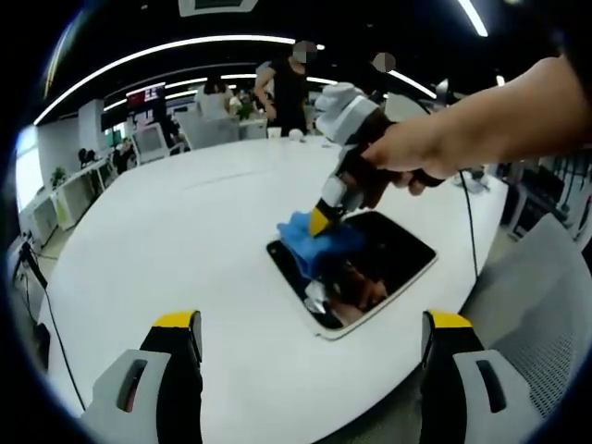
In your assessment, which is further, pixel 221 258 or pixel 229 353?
pixel 221 258

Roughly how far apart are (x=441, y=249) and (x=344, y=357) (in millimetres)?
263

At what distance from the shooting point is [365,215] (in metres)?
0.362

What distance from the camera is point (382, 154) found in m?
0.168

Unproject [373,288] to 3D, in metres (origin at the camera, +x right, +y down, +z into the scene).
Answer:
(0.082, 0.075, 0.220)

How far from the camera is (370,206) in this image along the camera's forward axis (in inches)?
9.48

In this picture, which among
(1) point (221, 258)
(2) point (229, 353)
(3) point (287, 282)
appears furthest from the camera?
(1) point (221, 258)

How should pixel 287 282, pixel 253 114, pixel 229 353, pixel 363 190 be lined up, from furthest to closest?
pixel 253 114
pixel 287 282
pixel 363 190
pixel 229 353

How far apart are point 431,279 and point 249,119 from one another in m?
3.609

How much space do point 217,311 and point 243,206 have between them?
24.0cm

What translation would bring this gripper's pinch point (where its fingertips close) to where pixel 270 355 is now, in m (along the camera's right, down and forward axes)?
(-0.030, 0.071, 0.029)

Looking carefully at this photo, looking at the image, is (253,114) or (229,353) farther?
(253,114)

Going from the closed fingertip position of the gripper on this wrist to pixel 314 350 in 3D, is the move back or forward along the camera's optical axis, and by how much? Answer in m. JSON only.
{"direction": "forward", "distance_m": 0.036}

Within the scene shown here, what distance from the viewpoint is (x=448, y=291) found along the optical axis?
21.1 cm

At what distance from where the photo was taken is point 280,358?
152mm

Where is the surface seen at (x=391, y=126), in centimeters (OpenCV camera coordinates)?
(9.1, -10.5, 17.4)

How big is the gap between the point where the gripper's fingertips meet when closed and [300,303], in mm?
88

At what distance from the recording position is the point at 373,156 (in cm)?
17.5

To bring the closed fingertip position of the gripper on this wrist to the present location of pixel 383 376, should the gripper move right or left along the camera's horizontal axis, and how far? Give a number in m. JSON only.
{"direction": "right", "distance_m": 0.075}

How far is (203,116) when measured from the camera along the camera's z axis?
4.463ft

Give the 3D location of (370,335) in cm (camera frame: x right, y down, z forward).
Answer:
(6.7, 11.3, 17.3)

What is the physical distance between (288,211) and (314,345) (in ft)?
0.847

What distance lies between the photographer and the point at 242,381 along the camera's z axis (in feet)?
0.416

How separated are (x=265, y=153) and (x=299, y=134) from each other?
1.295 feet

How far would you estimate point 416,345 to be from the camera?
15.5 centimetres

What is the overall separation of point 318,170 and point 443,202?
0.395 metres

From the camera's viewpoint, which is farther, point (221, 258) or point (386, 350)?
point (221, 258)
